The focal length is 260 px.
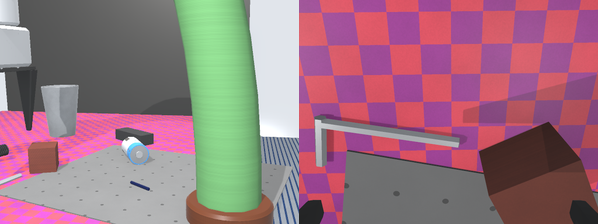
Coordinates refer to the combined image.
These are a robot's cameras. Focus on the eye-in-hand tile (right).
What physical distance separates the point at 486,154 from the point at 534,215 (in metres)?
0.04

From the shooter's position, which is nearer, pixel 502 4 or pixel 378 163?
pixel 502 4

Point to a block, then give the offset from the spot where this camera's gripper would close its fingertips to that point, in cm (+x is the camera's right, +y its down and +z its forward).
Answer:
(535, 177), offset (3.9, -0.4, 2.3)

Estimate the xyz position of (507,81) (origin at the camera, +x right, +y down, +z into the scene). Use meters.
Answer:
(0.031, -0.016, 0.139)

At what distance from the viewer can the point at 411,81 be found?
0.14 metres

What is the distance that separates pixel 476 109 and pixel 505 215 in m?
0.06

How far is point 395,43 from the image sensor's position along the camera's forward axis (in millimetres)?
130

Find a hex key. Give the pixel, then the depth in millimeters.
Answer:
(372, 131), 143 millimeters

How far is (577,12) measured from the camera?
12.6 cm

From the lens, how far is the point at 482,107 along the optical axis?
14.5 centimetres

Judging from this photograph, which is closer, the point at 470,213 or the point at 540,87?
the point at 540,87

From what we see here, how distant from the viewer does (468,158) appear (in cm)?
15.7

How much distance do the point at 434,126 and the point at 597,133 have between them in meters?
0.09

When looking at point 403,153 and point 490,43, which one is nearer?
point 490,43

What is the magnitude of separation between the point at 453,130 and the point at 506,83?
0.04 metres

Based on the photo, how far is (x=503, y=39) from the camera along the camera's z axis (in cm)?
13.0

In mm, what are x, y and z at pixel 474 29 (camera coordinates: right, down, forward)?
(13, -40, 128)

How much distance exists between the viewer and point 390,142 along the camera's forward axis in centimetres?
15.3

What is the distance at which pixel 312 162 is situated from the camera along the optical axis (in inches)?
6.19
